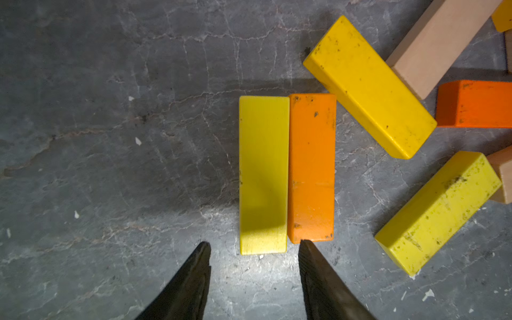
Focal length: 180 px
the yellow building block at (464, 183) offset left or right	14 centimetres right.
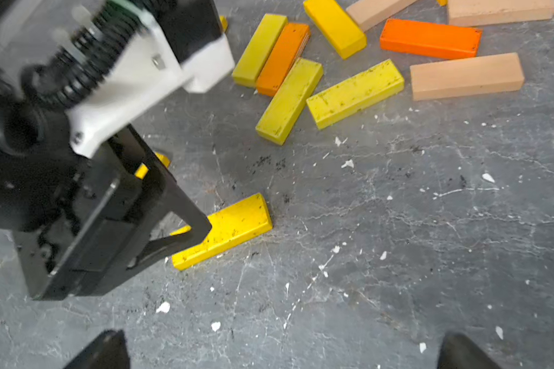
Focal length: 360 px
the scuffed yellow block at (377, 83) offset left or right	8 centimetres right.
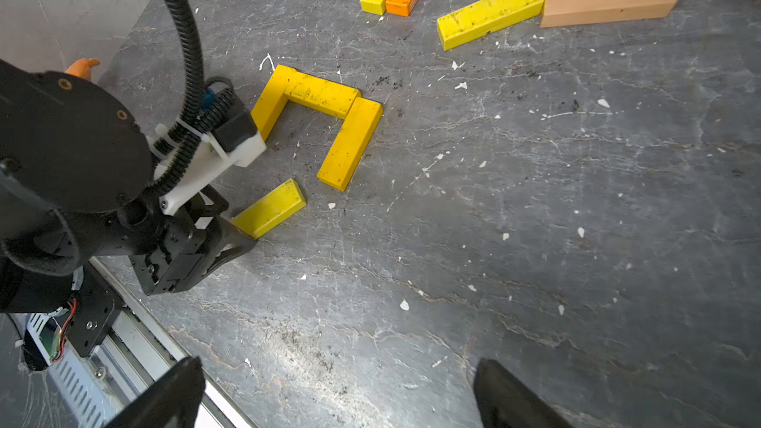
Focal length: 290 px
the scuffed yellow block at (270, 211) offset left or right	8 centimetres left.
